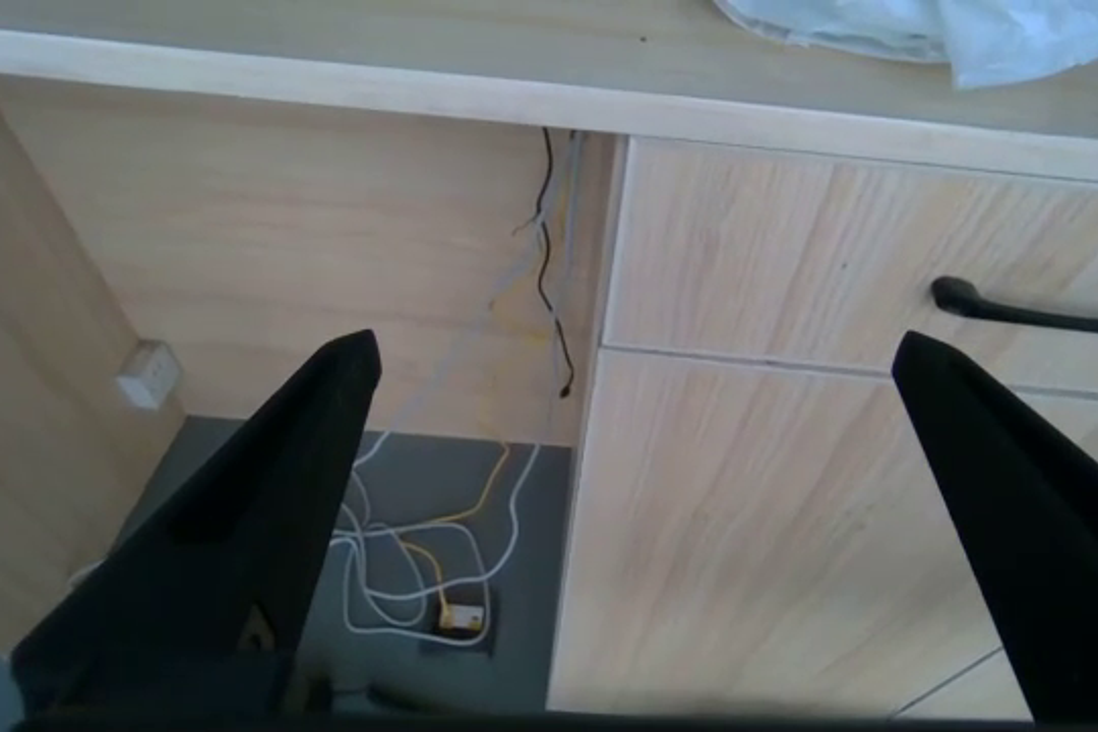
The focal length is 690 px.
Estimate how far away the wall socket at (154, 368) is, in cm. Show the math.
Actual span ≈ 9.9 cm
Opposite edges: (131, 400), (170, 348)
Span in pixels = √((170 − 131)² + (400 − 348)²) = 65 px
Distance = focal length × actual span / span in pixels = 690 × 9.9 / 65 = 105.1 cm
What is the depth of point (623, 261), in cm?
31.7
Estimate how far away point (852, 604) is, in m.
0.621
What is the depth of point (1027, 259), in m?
0.305
